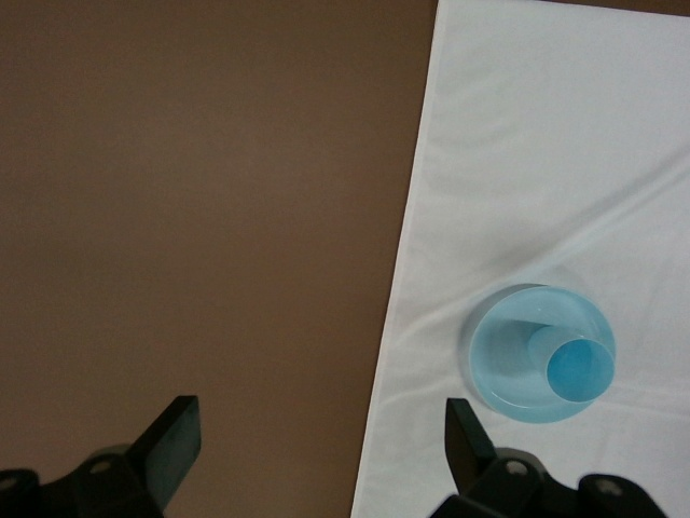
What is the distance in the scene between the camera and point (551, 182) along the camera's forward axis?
51.7cm

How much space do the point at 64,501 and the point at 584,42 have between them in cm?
61.5

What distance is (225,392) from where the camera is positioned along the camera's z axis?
0.579 meters

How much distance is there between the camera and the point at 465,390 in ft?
1.840

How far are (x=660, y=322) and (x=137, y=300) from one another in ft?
2.274

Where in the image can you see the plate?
(501, 357)

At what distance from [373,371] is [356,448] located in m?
0.115

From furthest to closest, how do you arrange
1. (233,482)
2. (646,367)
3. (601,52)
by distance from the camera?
(233,482) → (646,367) → (601,52)

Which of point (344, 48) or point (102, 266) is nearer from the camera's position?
point (344, 48)

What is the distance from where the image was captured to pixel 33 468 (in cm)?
60.6

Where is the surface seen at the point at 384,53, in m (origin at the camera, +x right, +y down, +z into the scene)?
(0.044, -0.256, 0.506)

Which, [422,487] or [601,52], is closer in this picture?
[601,52]

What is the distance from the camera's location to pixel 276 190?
537mm

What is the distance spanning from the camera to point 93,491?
0.095 metres

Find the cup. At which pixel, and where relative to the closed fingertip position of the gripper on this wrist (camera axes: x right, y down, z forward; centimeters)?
(581,368), offset (27.6, 5.7, 30.8)

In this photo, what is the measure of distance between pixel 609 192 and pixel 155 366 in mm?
640

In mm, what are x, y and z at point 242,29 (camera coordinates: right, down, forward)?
(-131, -288, 511)

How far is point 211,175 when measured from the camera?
1.768ft

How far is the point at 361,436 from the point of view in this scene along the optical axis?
57.8 centimetres
